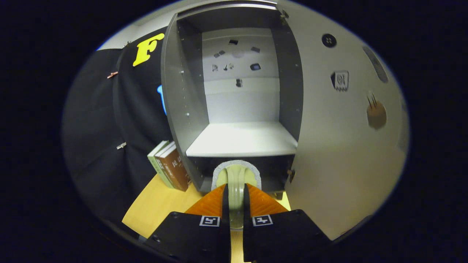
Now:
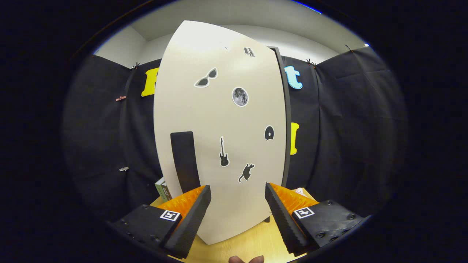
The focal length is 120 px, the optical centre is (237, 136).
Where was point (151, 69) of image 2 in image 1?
[142, 41]
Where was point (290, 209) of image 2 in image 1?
on the gripper
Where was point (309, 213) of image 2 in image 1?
on the gripper
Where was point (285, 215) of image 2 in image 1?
on the gripper
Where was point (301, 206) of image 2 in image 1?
on the gripper
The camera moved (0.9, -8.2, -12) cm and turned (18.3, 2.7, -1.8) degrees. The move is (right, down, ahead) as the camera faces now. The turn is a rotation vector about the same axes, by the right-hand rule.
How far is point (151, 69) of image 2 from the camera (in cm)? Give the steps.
Match in image 1: (142, 41)
Lens distortion: too large to triangulate
Depth ≈ 70.0 cm
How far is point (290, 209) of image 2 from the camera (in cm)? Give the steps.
Match in image 1: it moves with the camera, so can't triangulate
Depth ≈ 7.7 cm
